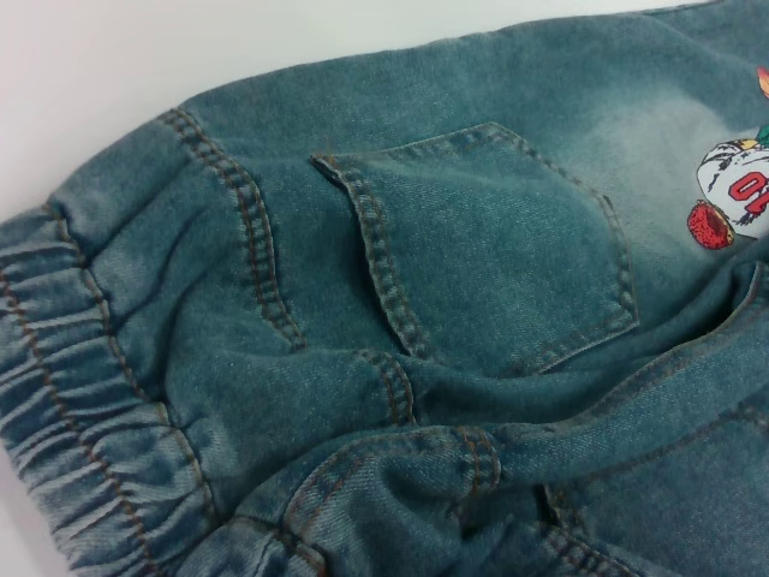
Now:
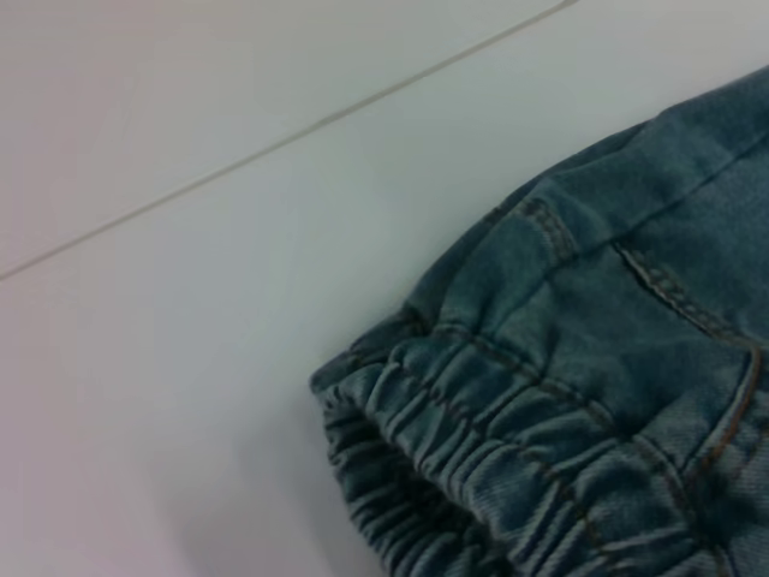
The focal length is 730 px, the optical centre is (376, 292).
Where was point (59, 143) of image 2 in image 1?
out of view
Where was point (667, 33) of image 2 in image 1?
out of view
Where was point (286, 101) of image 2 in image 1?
out of view
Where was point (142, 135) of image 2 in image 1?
out of view
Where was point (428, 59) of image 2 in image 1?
out of view
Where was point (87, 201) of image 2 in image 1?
out of view
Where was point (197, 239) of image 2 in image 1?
out of view
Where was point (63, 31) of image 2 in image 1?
out of view
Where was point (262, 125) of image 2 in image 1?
out of view
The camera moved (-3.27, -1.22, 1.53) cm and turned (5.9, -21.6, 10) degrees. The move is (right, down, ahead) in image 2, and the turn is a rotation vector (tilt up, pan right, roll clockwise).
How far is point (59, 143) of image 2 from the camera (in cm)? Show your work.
Match in image 1: out of view, so can't triangulate
Depth by eye: about 33.2 cm
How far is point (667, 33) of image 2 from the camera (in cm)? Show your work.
Match in image 1: out of view, so can't triangulate
Depth by eye: about 34.2 cm
